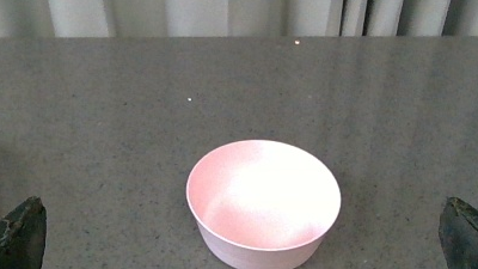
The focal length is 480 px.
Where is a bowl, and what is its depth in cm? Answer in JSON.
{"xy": [263, 199], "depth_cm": 43.3}
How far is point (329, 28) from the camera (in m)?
0.705
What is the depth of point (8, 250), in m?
0.082
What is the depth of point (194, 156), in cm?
48.9
